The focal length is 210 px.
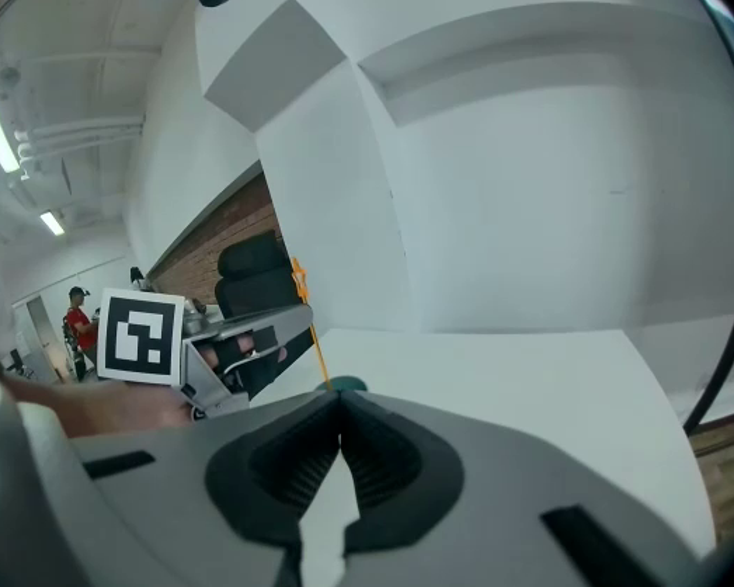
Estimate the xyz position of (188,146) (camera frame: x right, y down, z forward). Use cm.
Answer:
(-97.5, -83.2, 79.0)

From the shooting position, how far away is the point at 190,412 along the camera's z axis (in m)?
0.131

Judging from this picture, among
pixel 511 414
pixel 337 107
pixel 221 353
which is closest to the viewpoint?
pixel 221 353

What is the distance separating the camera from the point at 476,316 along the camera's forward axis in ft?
2.134

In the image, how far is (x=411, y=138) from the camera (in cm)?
52.5

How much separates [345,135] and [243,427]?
22.17 inches

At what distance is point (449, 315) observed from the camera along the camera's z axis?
2.268ft

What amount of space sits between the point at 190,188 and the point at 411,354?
1.426 m

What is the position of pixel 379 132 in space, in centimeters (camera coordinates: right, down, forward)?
(3.7, -36.9, 42.0)

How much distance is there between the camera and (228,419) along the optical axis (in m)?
0.067

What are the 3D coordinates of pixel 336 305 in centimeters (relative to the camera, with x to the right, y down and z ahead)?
(-9.6, 3.8, 65.6)

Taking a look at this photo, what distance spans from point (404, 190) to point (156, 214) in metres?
2.216

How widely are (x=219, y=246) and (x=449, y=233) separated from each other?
1.375 m

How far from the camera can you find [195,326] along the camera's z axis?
134 millimetres

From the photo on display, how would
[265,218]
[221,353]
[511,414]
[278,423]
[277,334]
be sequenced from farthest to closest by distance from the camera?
[265,218]
[511,414]
[277,334]
[221,353]
[278,423]

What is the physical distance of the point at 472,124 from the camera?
0.446 meters

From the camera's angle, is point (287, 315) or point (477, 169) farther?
point (477, 169)

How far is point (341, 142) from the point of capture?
44.4cm

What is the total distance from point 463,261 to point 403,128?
0.427 meters

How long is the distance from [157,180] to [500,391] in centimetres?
234.3

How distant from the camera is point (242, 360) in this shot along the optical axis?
15.8 centimetres

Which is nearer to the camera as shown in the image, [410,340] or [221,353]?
[221,353]

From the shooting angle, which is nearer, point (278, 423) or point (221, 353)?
point (278, 423)
